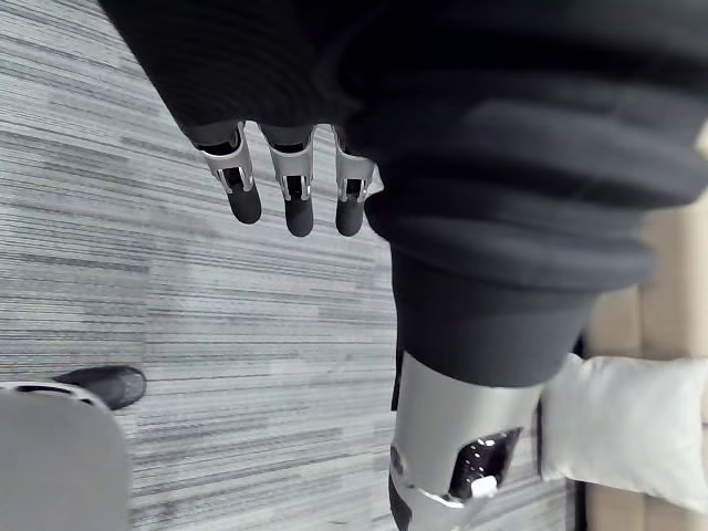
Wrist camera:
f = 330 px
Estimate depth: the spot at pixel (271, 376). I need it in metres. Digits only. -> 0.630
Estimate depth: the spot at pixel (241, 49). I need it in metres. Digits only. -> 0.061
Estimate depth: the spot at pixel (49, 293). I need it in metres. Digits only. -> 0.472
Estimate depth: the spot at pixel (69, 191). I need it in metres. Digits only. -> 0.492
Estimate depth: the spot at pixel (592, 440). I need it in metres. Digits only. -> 0.994
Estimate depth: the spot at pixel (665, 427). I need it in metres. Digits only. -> 0.902
